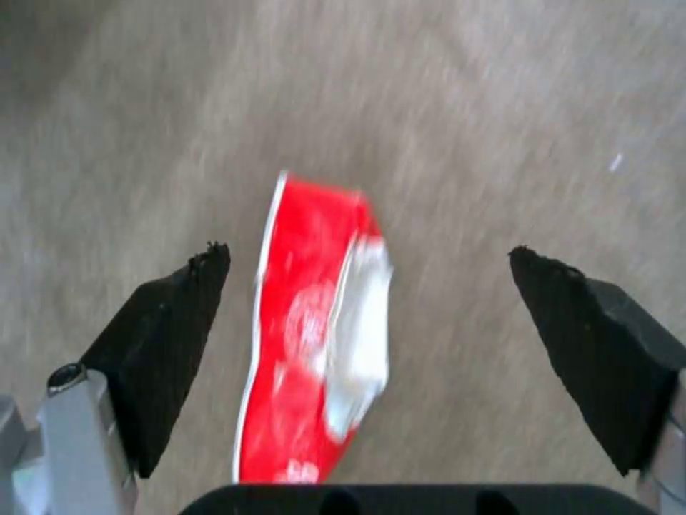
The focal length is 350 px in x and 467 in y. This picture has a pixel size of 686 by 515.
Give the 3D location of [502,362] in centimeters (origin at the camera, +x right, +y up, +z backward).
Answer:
(11.8, -5.7, -25.8)

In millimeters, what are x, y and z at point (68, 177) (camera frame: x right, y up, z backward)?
(-214, 48, -270)

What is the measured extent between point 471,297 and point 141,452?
239 millimetres

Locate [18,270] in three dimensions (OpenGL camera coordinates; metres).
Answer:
(-0.238, -0.006, -0.255)

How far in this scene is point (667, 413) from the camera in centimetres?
7.1

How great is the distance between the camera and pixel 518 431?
9.79 inches

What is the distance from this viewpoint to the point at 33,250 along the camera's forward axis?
0.847 ft

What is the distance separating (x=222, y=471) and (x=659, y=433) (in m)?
0.233

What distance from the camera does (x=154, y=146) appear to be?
0.278 meters

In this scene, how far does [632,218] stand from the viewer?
0.940 feet

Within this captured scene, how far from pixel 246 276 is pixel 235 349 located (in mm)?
41

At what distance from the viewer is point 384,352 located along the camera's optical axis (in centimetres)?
23.9

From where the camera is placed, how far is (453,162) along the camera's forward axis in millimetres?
289

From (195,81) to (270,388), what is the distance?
20.2 cm

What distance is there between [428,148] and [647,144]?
0.193m

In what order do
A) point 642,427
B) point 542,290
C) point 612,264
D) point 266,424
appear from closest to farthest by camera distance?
point 642,427, point 542,290, point 266,424, point 612,264

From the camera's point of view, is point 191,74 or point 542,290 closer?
point 542,290

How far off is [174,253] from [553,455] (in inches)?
11.72

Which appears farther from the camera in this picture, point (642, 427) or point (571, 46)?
point (571, 46)

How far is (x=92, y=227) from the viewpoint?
26.3 centimetres

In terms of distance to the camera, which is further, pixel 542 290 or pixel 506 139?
pixel 506 139

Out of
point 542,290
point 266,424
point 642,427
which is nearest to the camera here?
point 642,427

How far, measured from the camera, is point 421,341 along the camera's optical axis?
0.258 m
